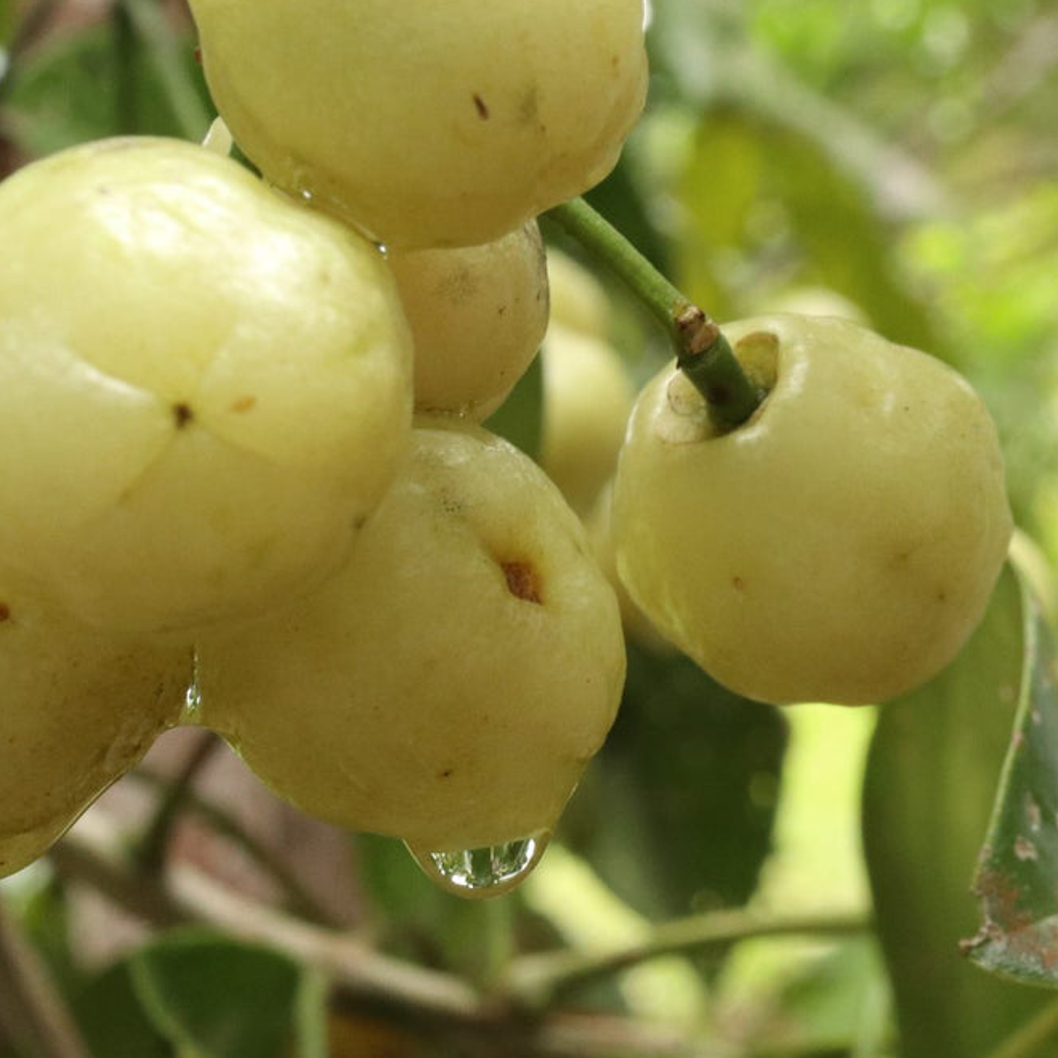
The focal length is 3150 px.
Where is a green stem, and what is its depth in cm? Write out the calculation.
Location: (669, 314)
Edges: (568, 201), (752, 412)
Size in pixels = sqrt((752 - 568)^2 + (412 - 201)^2) = 280 px
Physical size ≈ 1.5 cm
Distance = focal length * physical size / size in pixels = 3150 * 1.5 / 280 = 16.9 cm
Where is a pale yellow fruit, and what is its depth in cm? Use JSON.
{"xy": [151, 383], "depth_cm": 14.3}
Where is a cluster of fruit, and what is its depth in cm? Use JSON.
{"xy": [332, 403], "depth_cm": 14.5}
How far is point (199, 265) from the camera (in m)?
0.145
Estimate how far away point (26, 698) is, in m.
0.158
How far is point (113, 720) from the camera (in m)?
0.162
